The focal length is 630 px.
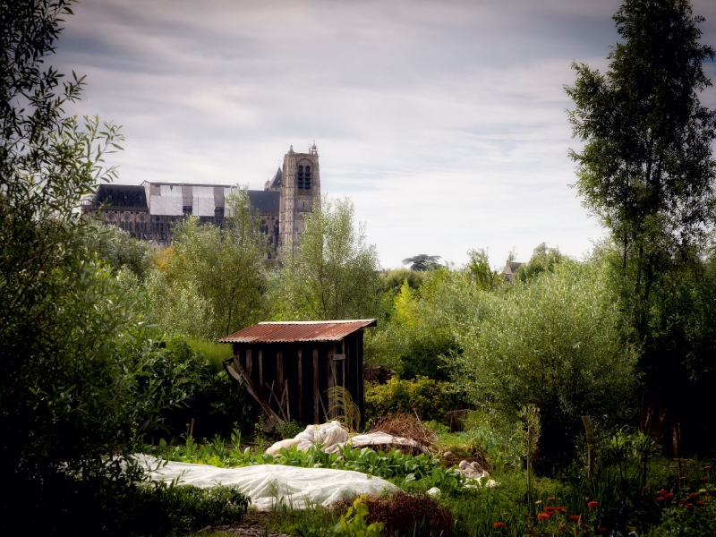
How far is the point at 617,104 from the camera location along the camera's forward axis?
1620 centimetres

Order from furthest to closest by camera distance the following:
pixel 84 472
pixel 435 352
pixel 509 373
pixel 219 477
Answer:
pixel 435 352 > pixel 509 373 > pixel 219 477 > pixel 84 472

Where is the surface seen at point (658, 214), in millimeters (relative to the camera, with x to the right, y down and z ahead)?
(7270, -1311, 15242)

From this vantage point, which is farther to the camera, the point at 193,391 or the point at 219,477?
the point at 193,391

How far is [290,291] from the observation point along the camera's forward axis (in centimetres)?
3114

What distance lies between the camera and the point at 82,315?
6352 millimetres

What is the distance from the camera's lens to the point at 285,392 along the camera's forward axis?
16750 millimetres

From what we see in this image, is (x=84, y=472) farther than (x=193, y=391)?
No

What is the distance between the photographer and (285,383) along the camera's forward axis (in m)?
16.9

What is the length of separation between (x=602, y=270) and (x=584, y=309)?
441cm

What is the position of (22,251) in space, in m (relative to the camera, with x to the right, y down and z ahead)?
(-3.26, -0.17, 6.12)

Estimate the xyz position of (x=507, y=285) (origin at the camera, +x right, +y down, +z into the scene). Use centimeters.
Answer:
(560, 65, 2352)

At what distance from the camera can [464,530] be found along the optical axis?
7879 millimetres

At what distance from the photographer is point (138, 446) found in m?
6.95

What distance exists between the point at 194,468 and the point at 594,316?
806 centimetres

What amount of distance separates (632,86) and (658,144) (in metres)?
1.65

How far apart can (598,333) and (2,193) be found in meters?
10.6

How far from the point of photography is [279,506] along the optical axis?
8727mm

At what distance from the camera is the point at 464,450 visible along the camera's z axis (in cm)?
1265

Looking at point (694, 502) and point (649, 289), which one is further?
point (649, 289)

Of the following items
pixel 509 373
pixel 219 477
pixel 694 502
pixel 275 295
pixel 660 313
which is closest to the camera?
pixel 694 502

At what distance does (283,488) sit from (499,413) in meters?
5.09

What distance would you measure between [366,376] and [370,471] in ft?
45.5
